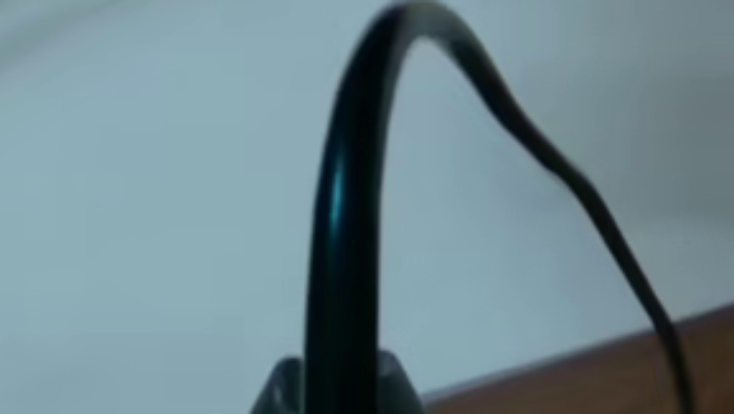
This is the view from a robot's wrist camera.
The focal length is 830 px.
The surface at (509,67) has a depth from the camera of 35.8 cm.
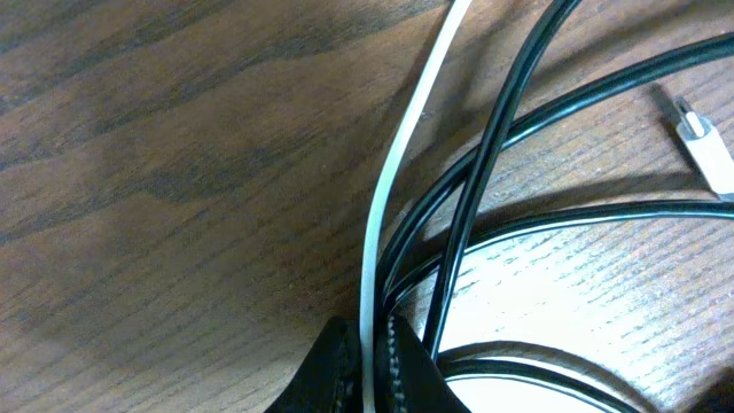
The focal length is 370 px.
The surface at (186,18) has a depth from the camera of 8.0 cm.
